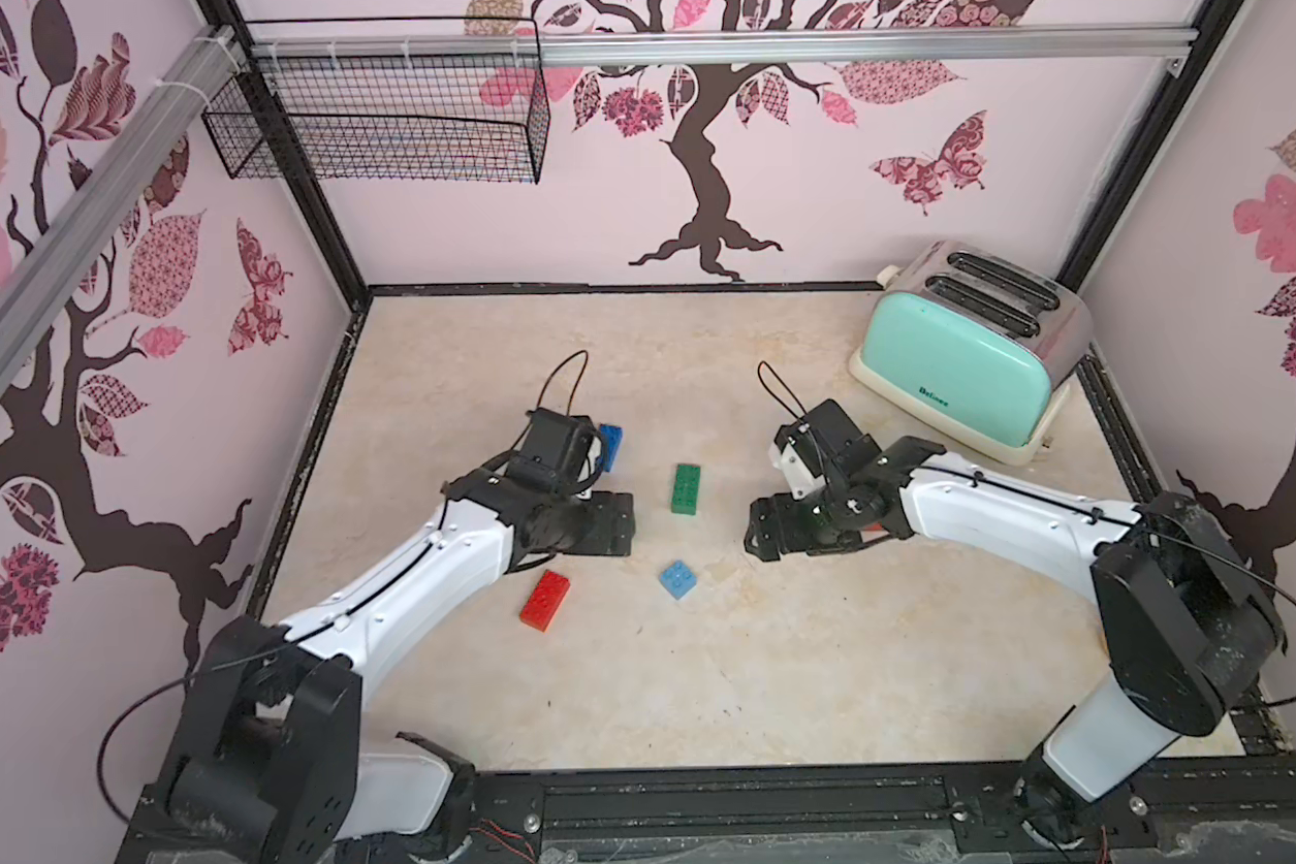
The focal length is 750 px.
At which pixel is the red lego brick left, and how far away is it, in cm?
(540, 608), 88.0 cm
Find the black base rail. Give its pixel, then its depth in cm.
(1266, 822), 75.5 cm
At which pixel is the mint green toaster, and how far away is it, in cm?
(986, 350), 92.5 cm
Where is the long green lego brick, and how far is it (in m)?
(687, 482), 0.991 m
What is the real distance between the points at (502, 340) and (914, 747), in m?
0.790
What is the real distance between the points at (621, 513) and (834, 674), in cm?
31.4
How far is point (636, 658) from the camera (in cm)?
86.6
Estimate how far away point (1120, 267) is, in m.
1.187
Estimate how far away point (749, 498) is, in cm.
99.4
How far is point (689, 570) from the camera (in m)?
0.922
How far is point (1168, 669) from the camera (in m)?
0.461
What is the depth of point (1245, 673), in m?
0.467
